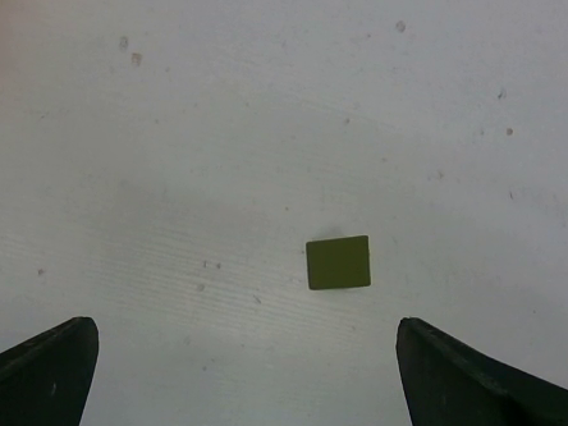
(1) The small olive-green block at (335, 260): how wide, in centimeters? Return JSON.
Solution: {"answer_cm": 3.7}
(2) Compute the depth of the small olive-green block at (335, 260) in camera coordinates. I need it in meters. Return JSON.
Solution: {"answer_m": 0.293}
